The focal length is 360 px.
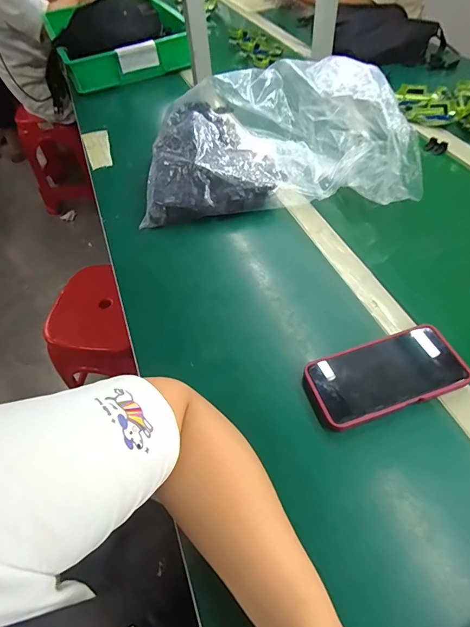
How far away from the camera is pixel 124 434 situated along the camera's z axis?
24.0 cm

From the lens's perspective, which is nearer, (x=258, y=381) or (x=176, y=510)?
(x=176, y=510)

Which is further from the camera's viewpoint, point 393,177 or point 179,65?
point 179,65

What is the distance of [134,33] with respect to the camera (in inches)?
36.10

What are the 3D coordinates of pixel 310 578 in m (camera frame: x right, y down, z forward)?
(0.054, 0.190, 0.257)

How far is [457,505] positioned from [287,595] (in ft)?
0.621

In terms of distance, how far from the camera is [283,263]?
0.531m

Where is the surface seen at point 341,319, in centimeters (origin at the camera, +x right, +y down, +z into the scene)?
(13.6, 0.8, 45.7)

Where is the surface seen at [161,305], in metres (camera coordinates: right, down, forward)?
(-0.104, -0.012, 0.508)

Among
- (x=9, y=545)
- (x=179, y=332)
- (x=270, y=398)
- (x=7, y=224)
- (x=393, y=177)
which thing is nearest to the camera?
(x=9, y=545)

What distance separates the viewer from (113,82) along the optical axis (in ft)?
3.073

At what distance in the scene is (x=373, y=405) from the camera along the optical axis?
37.2 centimetres

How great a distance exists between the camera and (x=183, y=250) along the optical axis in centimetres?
56.2

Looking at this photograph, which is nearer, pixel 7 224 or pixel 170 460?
pixel 170 460

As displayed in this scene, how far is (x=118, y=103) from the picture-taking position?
963 millimetres

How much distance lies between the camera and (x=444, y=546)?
0.308 m

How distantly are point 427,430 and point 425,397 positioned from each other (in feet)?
0.110

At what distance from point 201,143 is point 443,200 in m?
0.529

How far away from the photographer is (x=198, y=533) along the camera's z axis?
0.922ft

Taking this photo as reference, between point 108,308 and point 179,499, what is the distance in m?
0.686

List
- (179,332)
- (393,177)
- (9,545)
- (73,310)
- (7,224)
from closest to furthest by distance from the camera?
(9,545) < (179,332) < (393,177) < (73,310) < (7,224)

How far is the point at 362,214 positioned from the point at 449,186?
0.255 metres

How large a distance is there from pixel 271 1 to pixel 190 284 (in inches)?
54.84
